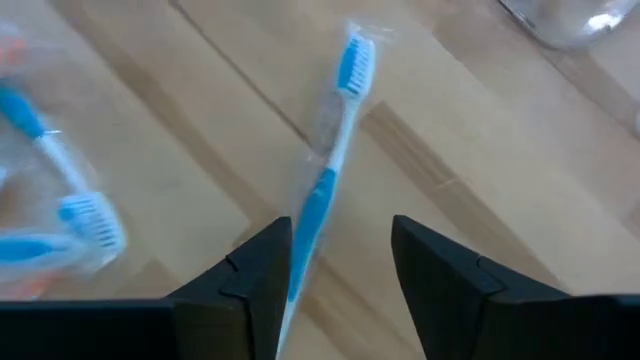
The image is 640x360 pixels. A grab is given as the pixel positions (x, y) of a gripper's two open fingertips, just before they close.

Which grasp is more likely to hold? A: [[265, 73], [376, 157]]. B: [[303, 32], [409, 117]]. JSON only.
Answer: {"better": "B", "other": "misses"}

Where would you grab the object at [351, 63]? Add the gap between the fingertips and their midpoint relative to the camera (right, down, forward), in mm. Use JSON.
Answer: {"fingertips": [[313, 83], [390, 93]], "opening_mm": 38, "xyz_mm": [16, -44, 159]}

